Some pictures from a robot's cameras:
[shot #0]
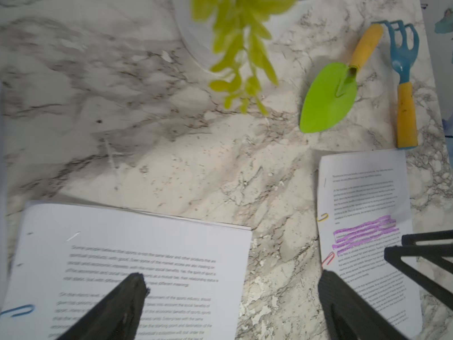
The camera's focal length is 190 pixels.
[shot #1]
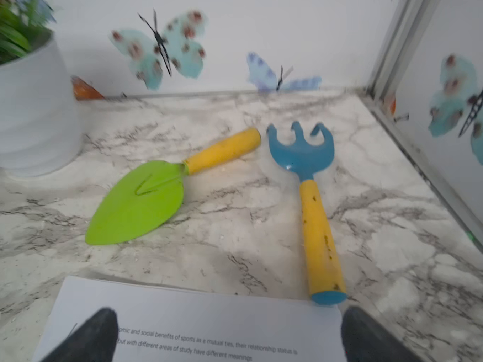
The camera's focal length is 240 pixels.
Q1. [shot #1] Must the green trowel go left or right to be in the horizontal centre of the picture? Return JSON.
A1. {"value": "right"}

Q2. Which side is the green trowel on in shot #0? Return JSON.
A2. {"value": "right"}

